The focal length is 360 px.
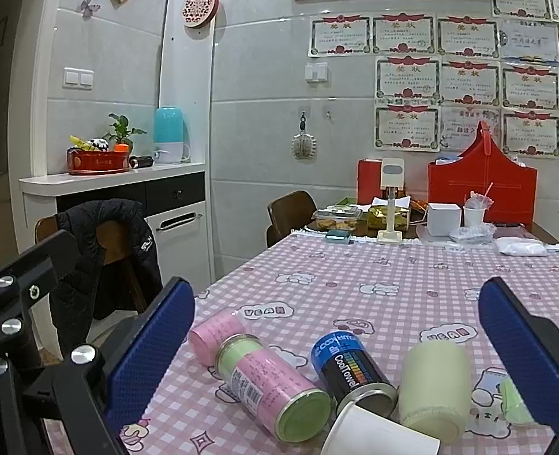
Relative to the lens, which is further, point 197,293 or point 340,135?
point 197,293

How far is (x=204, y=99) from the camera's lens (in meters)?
1.696

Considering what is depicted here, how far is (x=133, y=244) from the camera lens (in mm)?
1150

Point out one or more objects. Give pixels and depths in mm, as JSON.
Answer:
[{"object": "cup", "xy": [377, 442], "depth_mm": 244}, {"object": "table", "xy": [395, 283], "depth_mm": 697}]

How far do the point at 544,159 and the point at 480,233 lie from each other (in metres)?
0.646

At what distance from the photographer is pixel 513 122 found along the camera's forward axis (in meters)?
1.172

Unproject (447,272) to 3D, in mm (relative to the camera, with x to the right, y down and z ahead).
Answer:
(371, 109, 735)

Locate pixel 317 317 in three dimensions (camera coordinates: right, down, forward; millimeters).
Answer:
(60, 151, 583)

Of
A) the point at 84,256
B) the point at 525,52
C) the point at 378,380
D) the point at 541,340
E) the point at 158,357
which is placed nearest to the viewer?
the point at 541,340

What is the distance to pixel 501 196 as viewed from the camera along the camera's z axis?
42.88 inches

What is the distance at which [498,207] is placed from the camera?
110.3 centimetres

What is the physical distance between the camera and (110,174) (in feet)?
4.152

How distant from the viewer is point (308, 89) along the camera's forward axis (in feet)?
4.910

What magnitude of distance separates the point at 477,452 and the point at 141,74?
6.365 ft

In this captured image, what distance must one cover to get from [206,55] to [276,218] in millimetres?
1057

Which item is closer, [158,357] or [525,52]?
[158,357]

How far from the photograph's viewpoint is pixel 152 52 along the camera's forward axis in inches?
66.02

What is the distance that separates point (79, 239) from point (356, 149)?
113.5 centimetres
